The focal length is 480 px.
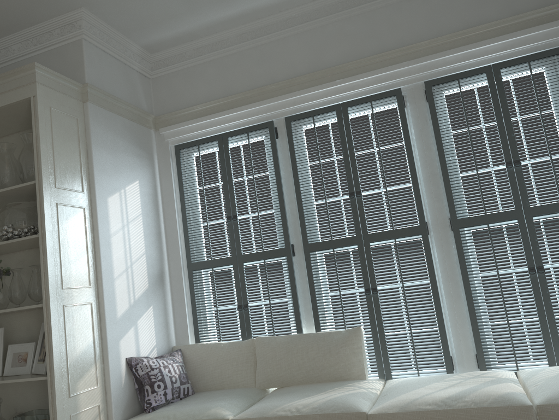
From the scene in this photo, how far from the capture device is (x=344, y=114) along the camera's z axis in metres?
3.47

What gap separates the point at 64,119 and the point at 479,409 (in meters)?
2.89

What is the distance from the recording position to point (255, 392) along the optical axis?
128 inches

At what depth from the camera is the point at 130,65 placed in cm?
383

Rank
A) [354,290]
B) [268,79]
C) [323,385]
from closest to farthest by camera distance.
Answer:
[323,385], [354,290], [268,79]

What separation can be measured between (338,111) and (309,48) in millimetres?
557

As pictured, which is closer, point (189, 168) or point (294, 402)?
point (294, 402)

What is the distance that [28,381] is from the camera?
3194mm

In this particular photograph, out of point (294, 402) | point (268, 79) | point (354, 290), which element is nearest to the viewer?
point (294, 402)

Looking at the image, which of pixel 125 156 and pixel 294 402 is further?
pixel 125 156

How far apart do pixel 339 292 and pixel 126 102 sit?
2110 millimetres

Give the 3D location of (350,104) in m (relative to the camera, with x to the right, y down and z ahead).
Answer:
(0.51, -0.75, 3.47)

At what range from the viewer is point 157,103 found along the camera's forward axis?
4.06m

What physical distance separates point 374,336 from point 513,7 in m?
2.36

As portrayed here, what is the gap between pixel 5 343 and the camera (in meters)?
3.29

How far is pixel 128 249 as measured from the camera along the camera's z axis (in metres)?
3.41

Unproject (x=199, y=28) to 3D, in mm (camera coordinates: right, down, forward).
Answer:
(-618, -1403, 3741)

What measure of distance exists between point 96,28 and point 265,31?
1232mm

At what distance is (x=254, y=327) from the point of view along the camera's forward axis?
3.55m

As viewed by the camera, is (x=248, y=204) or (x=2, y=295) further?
(x=248, y=204)

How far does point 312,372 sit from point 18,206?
2154 mm

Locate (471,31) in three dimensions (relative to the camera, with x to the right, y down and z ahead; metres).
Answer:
(1.28, -1.19, 3.24)

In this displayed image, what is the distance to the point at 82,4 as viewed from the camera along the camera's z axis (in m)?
3.26
